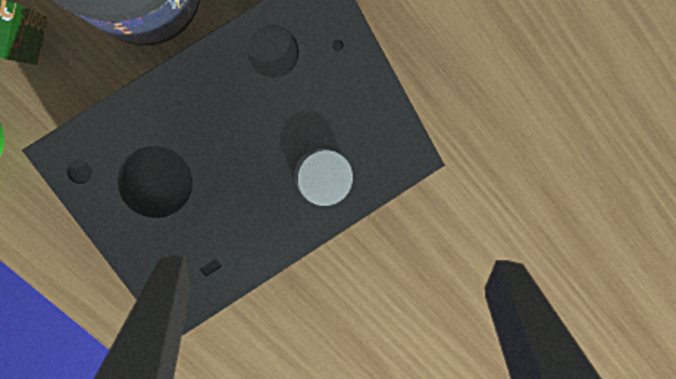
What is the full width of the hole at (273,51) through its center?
Approx. 25 millimeters
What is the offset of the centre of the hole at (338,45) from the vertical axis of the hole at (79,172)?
Approx. 138 millimeters
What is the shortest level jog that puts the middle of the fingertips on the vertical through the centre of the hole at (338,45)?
Approx. 71 millimeters
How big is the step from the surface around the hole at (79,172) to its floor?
Approx. 4 millimeters
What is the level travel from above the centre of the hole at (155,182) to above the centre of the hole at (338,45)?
Approx. 111 millimeters
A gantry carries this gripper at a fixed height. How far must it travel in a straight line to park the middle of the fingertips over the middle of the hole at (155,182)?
Approx. 55 millimeters
